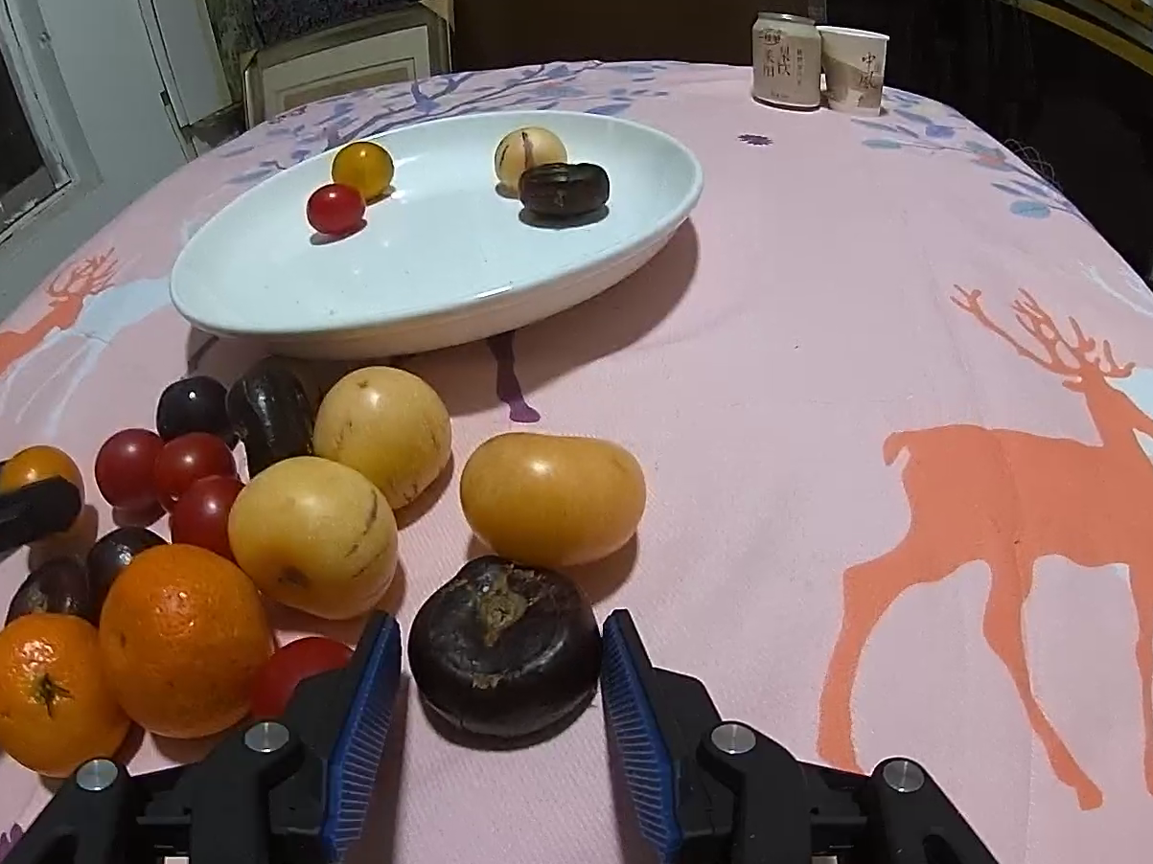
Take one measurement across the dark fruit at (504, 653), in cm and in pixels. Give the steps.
Real size ~ 3.9 cm
Opposite edges: (487, 740), (522, 565)
Size in the image = sqrt((522 - 487)**2 + (740 - 565)**2) = 178 px
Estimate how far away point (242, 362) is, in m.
0.241
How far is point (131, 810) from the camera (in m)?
0.061
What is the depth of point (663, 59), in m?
1.045
